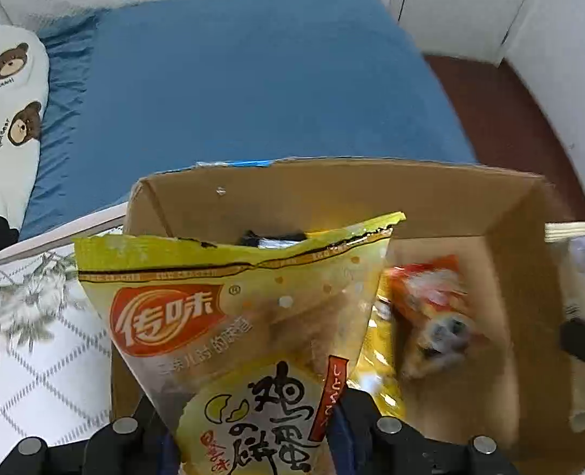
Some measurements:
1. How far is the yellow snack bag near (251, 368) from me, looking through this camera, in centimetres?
About 7.7 centimetres.
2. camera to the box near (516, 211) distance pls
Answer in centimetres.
About 26.7 centimetres.
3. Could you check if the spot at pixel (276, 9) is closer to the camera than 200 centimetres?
Yes.
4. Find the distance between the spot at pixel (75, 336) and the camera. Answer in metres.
About 0.219 metres.
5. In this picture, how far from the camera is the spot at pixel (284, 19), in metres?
About 0.899 metres.
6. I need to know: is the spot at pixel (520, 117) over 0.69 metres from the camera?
Yes.
